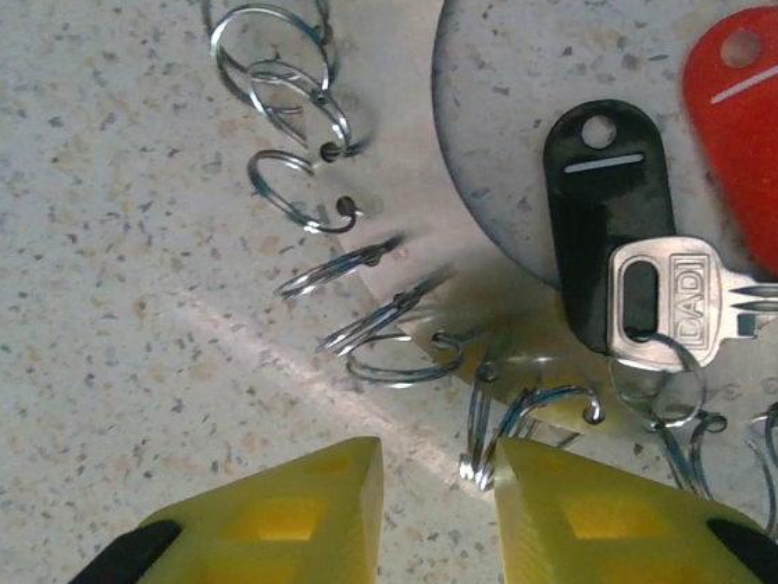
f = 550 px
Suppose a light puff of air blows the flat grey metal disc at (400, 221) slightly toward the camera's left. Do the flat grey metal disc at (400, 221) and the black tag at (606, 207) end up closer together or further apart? further apart
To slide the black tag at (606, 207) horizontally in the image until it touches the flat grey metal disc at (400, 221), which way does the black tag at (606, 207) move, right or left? left
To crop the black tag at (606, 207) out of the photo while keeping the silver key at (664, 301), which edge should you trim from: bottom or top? top
